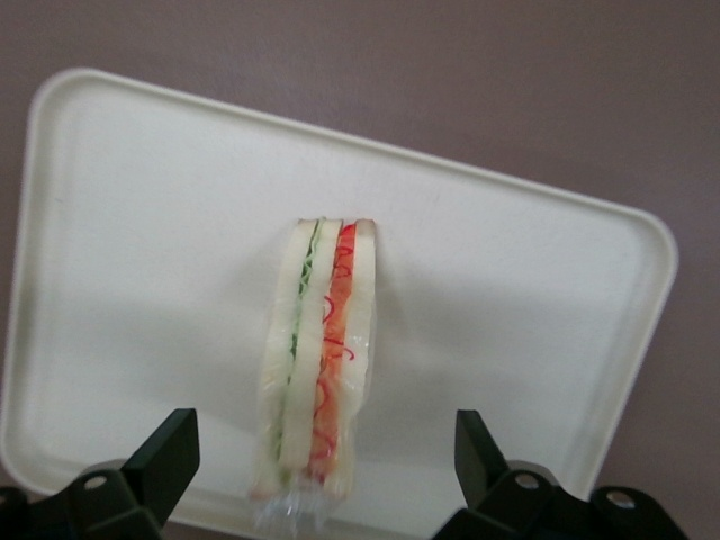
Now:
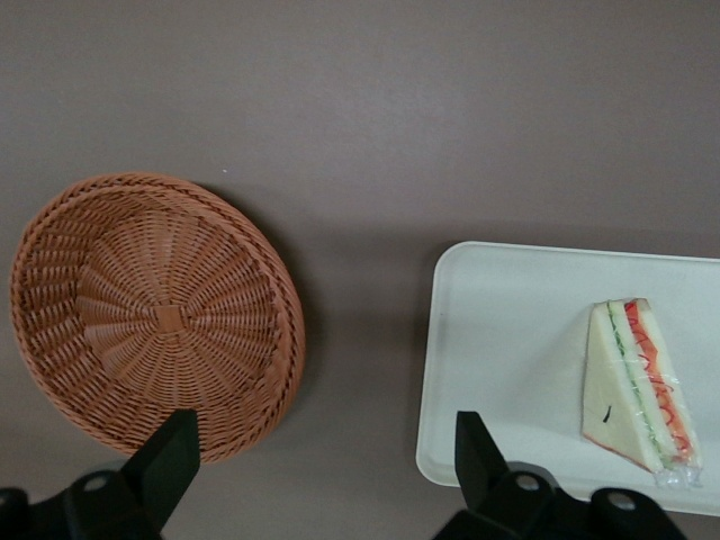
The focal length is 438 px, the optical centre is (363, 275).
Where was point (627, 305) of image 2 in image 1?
[344, 227]
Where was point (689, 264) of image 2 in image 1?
[444, 177]
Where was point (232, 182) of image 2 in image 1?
out of view
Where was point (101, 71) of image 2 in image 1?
out of view
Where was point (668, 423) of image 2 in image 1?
[318, 410]
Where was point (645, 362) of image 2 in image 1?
[327, 308]
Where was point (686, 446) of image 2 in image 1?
[327, 453]
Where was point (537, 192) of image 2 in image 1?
[220, 14]
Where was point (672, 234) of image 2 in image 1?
[423, 123]
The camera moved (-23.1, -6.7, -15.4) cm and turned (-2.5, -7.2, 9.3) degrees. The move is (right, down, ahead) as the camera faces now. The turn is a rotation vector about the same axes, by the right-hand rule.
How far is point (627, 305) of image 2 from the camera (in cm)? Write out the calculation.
In image 1: (344, 227)
Lens distortion: small
With the camera's turn undone = (344, 227) rotated by (2.5, 7.2, -9.3) degrees = (390, 207)
Disparity in x = 390 − 627 = -237 px
Pixels from centre = 390 − 363 = 27 px
Depth = (focal length × move right − pixels from centre × move ahead) ÷ disparity = (438 × (-23.1) − 27 × (-15.4)) ÷ (-237) = (-10117.8 − (-415.8)) ÷ (-237) = -9702 ÷ (-237) = 40.9 cm
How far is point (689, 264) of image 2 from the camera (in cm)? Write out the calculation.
In image 1: (444, 177)
Lens distortion: small
With the camera's turn undone = (444, 177) rotated by (2.5, 7.2, -9.3) degrees = (484, 137)
Disparity in x = 484 − 689 = -205 px
Pixels from centre = 484 − 363 = 121 px
Depth = (focal length × move right − pixels from centre × move ahead) ÷ disparity = (438 × (-23.1) − 121 × (-15.4)) ÷ (-205) = (-10117.8 − (-1863.4)) ÷ (-205) = -8254.4 ÷ (-205) = 40.3 cm
